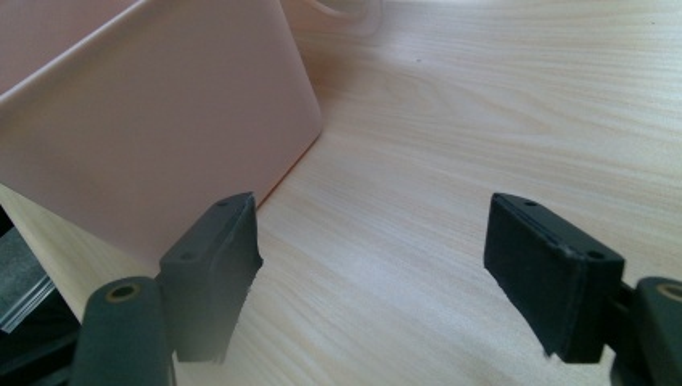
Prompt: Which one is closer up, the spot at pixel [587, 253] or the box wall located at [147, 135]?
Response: The spot at pixel [587, 253] is in front.

